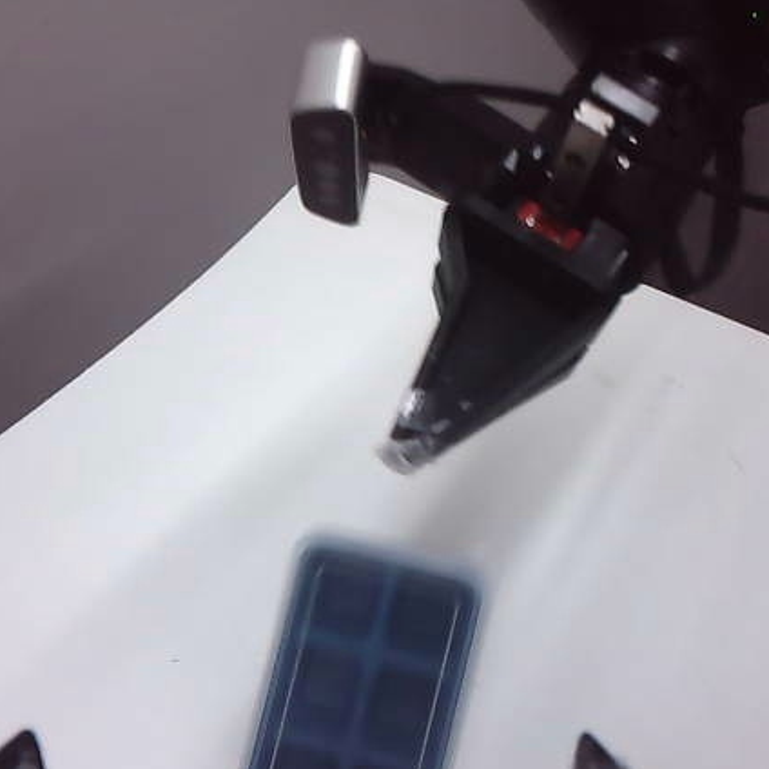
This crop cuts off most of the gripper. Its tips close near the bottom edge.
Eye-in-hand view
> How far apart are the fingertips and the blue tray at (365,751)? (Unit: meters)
0.215
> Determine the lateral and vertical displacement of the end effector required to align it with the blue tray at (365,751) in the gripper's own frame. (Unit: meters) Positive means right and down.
0.001, 0.167
